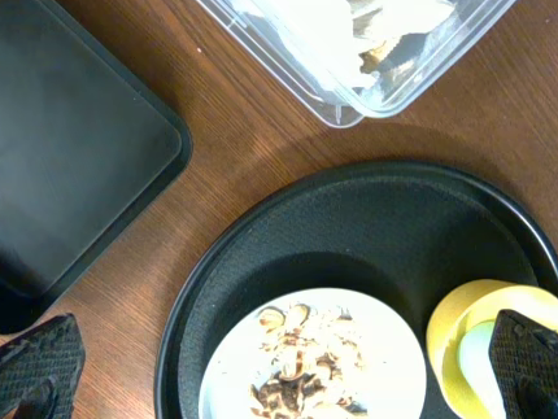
### Which way should the camera pan to push the shallow black rectangular tray at 31,144 out of the frame as quickly as possible: left or right?
A: right
B: left
A

### Rotate the picture 90 degrees anticlockwise: which edge, top or bottom, is the shallow black rectangular tray at 31,144 now closer to?
A: bottom
B: top
A

### Which vertical edge of the frame is not the closest one to the plate at 391,398, left or right?
A: right
B: left
B

